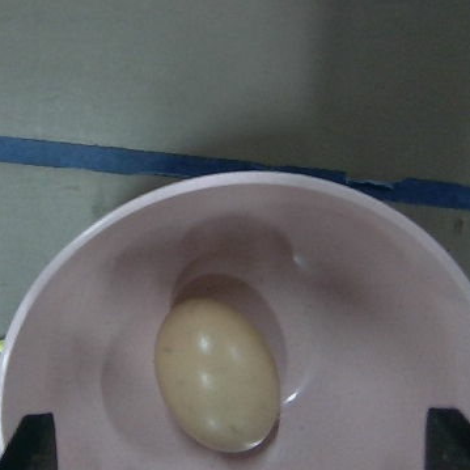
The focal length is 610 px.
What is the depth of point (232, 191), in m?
0.18
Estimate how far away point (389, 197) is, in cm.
23.6
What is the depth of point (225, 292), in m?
0.23
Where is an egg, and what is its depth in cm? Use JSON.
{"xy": [214, 359], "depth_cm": 21.1}
